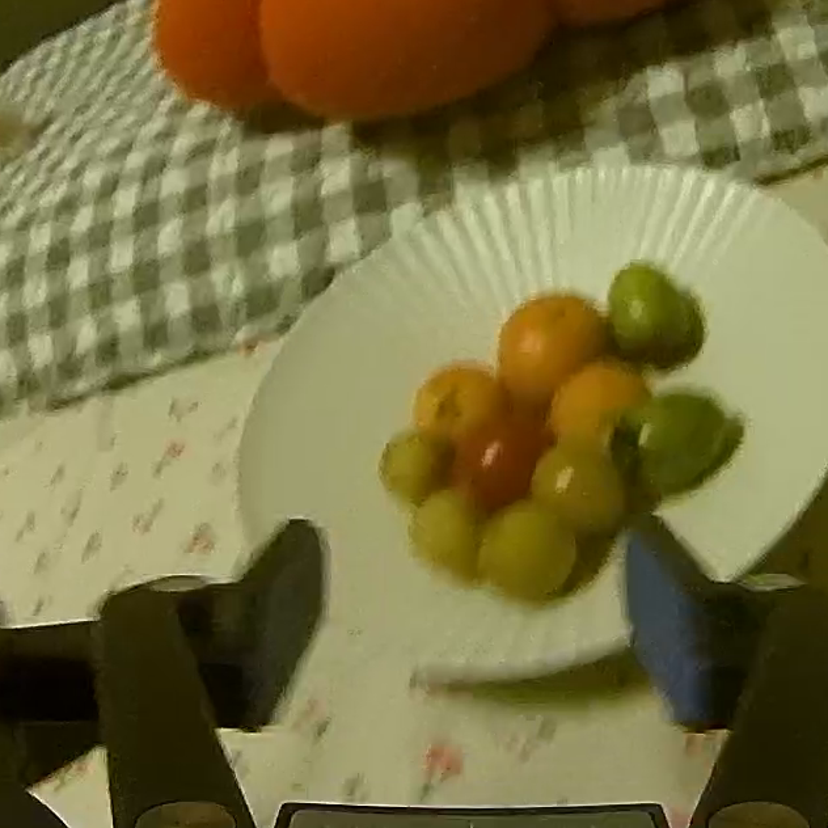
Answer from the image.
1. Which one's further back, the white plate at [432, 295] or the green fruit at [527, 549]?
The white plate.
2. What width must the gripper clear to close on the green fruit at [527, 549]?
~26 mm.
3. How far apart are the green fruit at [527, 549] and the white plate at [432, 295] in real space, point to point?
~141 mm.
